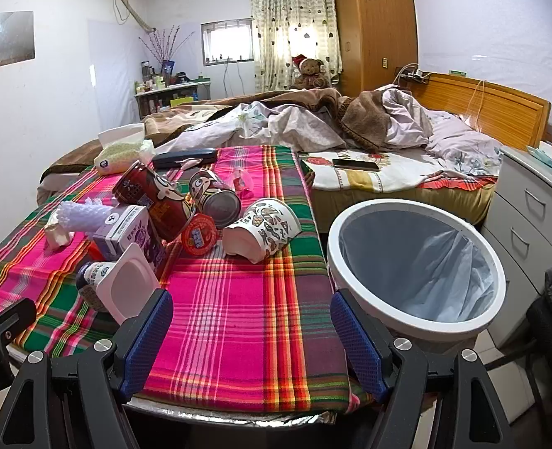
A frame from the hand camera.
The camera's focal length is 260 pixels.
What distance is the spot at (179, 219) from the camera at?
around 0.248 m

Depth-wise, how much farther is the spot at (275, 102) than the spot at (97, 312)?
around 0.752 m

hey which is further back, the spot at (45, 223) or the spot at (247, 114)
the spot at (247, 114)

